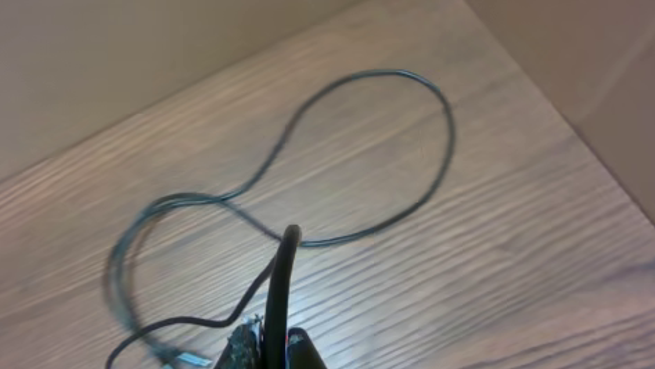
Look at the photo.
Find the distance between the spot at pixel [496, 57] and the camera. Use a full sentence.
The camera sees the spot at pixel [496, 57] at a depth of 49.2 cm.
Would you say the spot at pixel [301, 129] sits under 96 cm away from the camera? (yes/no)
Yes
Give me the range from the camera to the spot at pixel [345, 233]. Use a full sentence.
In this image, the depth of the spot at pixel [345, 233] is roughly 44.0 cm.
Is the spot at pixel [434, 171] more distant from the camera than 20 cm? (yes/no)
Yes
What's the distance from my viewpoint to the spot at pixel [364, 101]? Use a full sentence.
The spot at pixel [364, 101] lies at roughly 48.8 cm from the camera.
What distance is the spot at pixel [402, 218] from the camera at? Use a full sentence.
The z-distance from the camera to the spot at pixel [402, 218] is 44.0 cm.
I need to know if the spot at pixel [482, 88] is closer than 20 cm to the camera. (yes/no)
No
